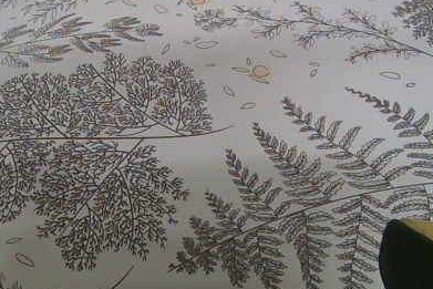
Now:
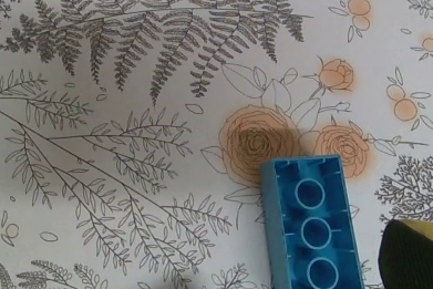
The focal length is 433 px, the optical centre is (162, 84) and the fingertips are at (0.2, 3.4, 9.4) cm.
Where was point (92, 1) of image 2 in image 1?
[282, 189]
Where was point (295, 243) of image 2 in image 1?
out of view
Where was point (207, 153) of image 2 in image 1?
out of view
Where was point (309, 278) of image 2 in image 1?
out of view
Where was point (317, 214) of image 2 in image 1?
out of view
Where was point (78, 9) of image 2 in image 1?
[265, 202]
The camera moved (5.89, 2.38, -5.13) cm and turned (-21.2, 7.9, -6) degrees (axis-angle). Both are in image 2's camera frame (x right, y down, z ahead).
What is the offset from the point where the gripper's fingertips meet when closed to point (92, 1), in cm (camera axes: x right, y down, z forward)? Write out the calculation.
Match in image 1: (282, 189)
Lens distortion: small
Corrected for the turn = (282, 189) rotated by (21.2, -7.9, 6) degrees = (214, 34)
Parallax in x = 214 - 92 = 122 px
Pixels from centre = 214 - 162 = 52 px
Depth = (focal length * move right - pixels from centre * move ahead) / parallax = (433 * 5.89 - 52 * (-5.13)) / 122 = (2550.37 - (-266.76)) / 122 = 2817.13 / 122 = 23.1 cm
Right of the camera = (x - centre x) * depth / focal length = (92 - 162) * 23.1 / 433 = -3.7 cm
Down from the camera = (y - centre y) * depth / focal length = (1 - 84) * 23.1 / 433 = -4.4 cm
From the fingertips = (right, down, depth) - fingertips = (-3.7, -4.4, 23.1) - (0.2, 3.4, 9.4) = (-3.9, -7.8, 13.7) cm
Between the fingers? no
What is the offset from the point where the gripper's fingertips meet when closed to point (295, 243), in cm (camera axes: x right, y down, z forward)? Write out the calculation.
Match in image 1: out of view, so can't triangulate
Depth by eye: about 18.4 cm
Right of the camera = (x - centre x) * depth / focal length = (295 - 162) * 18.4 / 433 = 5.7 cm
Down from the camera = (y - centre y) * depth / focal length = (243 - 84) * 18.4 / 433 = 6.8 cm
From the fingertips = (right, down, depth) - fingertips = (5.7, 6.8, 18.4) - (0.2, 3.4, 9.4) = (5.5, 3.4, 9.0) cm
Between the fingers? no
